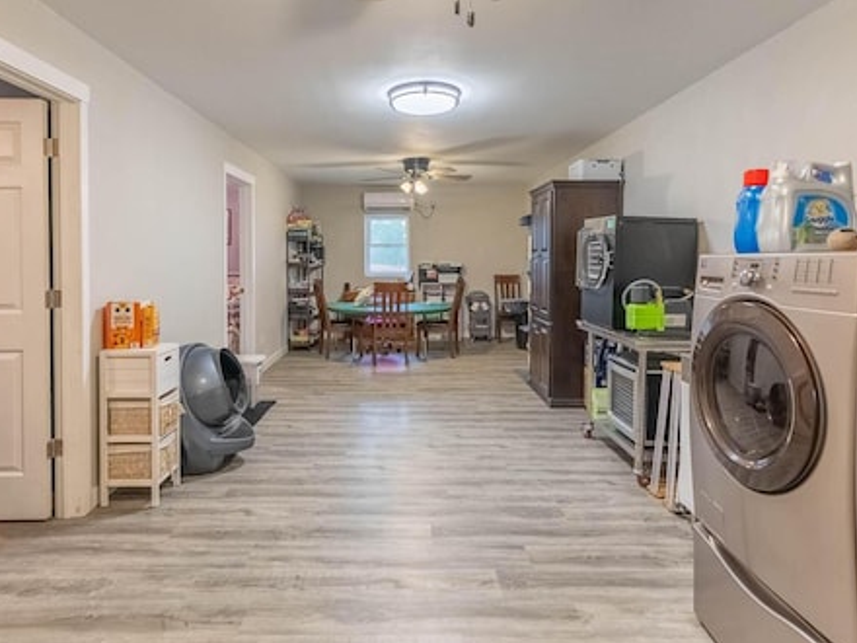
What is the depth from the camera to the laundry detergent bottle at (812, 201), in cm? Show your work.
Edges: (759, 212), (856, 212)
Real size parallel to the image plane ≈ 29.6 cm
Size in the image = 856 − 759 = 97 px
Focal length ≈ 550 px
Depth = focal length × real size / size in the image = 550 × 29.6 / 97 = 167.8 cm
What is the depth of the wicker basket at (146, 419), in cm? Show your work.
Edges: (106, 418), (180, 418)
Real size parallel to the image plane ≈ 36.8 cm
Size in the image = 180 − 106 = 74 px
Depth = focal length × real size / size in the image = 550 × 36.8 / 74 = 273.5 cm
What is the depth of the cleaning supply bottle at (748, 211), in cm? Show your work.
Edges: (755, 167), (743, 254)
Real size parallel to the image plane ≈ 29.7 cm
Size in the image = √((755 − 743)² + (254 − 167)²) = 88 px
Depth = focal length × real size / size in the image = 550 × 29.7 / 88 = 185.6 cm
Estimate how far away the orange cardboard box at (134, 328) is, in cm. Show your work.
Edges: (101, 325), (160, 325)
Real size parallel to the image plane ≈ 30.0 cm
Size in the image = 160 − 101 = 59 px
Depth = focal length × real size / size in the image = 550 × 30.0 / 59 = 279.7 cm
